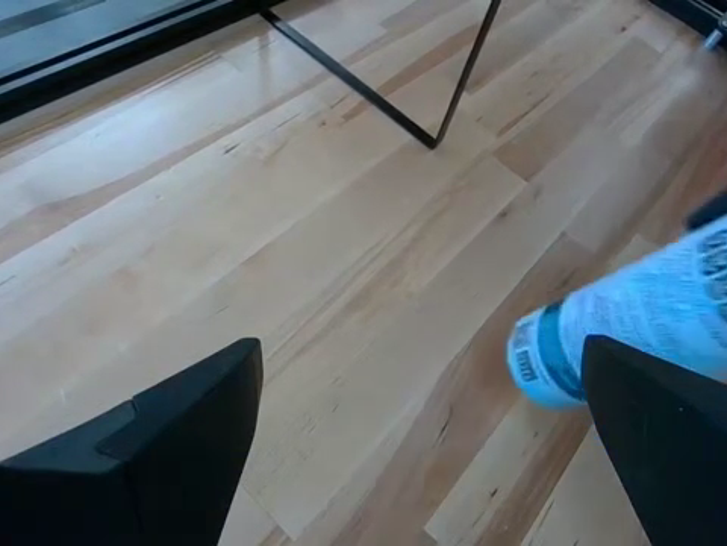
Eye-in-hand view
> So how far away from us is pixel 135,293 in this picture? Round it.
~29 cm
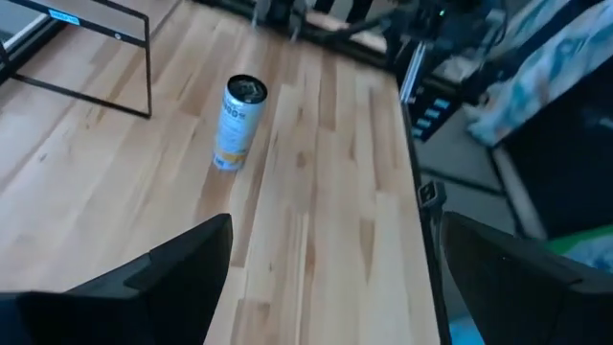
> So how far away from us is pixel 427,309 in this picture? Round it.
~50 cm
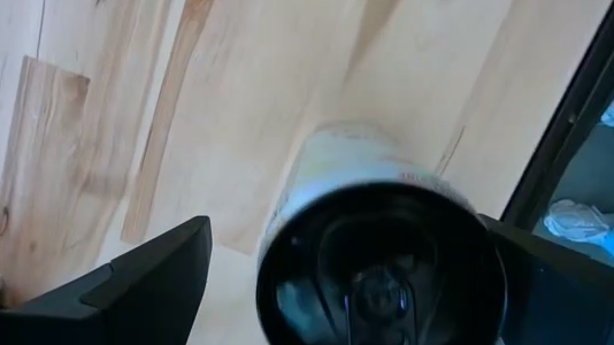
> So how far away from us is pixel 569,335 in this picture? Round it.
~7 cm
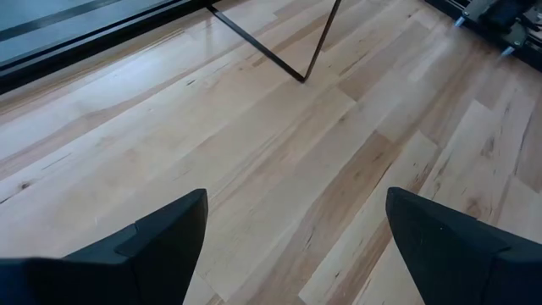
> So how far away from us is pixel 490,228 in this picture? Round it.
~7 cm
